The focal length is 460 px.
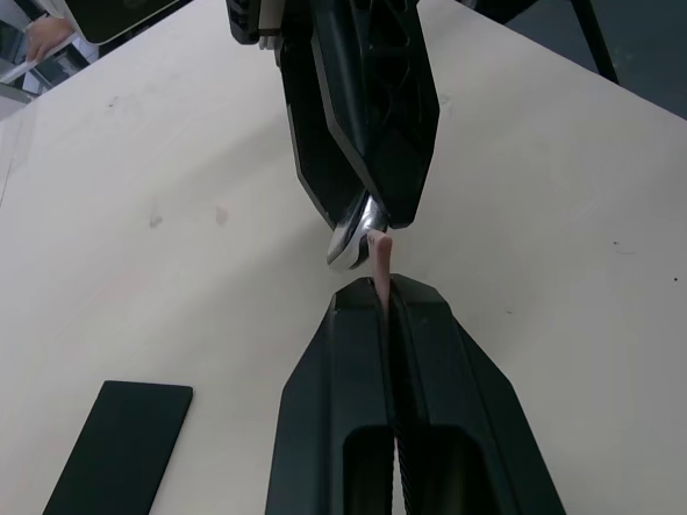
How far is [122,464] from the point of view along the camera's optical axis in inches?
7.51

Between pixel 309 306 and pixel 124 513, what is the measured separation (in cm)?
10.8

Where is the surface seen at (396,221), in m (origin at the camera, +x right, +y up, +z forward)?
(0.012, 0.008, 0.104)

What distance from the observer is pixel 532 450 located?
61 mm

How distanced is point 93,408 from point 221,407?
68 millimetres

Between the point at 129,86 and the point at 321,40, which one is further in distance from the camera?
the point at 129,86

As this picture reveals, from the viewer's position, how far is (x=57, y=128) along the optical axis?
47.6 cm

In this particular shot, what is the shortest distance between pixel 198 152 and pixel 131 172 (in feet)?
0.208

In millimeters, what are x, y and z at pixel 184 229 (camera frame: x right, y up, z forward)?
(-97, 17, 278)

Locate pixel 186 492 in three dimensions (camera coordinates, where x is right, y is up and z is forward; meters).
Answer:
(-0.061, -0.091, 0.178)

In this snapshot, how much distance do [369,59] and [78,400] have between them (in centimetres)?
22.4

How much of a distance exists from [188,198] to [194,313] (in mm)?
96

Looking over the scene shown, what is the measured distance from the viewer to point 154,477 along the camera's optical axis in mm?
182

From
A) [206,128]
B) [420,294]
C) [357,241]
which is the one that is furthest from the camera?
[206,128]

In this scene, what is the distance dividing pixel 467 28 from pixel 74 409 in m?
0.316

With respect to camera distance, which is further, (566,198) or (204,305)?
(204,305)

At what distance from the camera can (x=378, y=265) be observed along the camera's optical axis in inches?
3.79

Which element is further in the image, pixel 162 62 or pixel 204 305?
pixel 162 62

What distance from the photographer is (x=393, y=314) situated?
0.264 feet

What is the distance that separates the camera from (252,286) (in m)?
0.227

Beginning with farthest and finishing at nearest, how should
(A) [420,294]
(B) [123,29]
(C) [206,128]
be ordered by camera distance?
(C) [206,128], (B) [123,29], (A) [420,294]

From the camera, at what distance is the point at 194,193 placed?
0.973 feet

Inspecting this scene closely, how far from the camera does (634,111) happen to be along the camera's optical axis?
20.0cm
